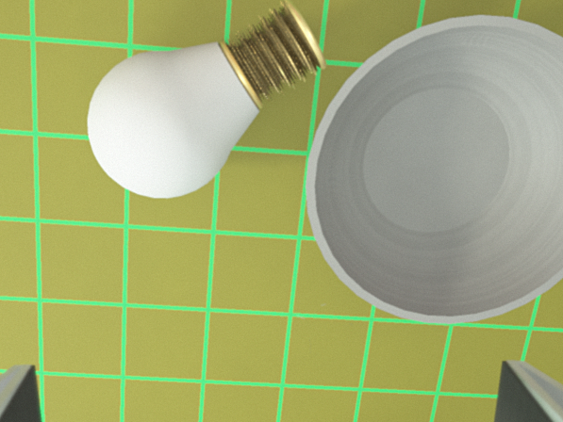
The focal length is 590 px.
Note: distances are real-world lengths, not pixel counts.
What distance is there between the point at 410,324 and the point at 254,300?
0.067 m

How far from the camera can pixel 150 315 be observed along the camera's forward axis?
0.795 ft

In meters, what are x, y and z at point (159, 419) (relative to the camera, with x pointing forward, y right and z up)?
(0.258, -0.053, -0.091)

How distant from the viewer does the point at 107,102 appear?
0.575 feet

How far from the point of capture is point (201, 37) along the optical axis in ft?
0.690

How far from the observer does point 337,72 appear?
219 millimetres

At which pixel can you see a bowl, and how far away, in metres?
(464, 170), 0.231 metres

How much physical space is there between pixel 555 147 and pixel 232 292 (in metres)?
0.133

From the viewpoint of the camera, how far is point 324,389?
260mm

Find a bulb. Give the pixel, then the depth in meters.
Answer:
[192,104], 0.175 meters

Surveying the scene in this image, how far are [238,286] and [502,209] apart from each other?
0.107 metres

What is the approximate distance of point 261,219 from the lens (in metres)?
0.234

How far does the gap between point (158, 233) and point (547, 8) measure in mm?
165

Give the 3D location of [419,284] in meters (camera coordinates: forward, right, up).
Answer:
(0.227, 0.051, -0.028)

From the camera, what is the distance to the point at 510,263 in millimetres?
228

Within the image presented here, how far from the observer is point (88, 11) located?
0.204m

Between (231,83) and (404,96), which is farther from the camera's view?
(404,96)
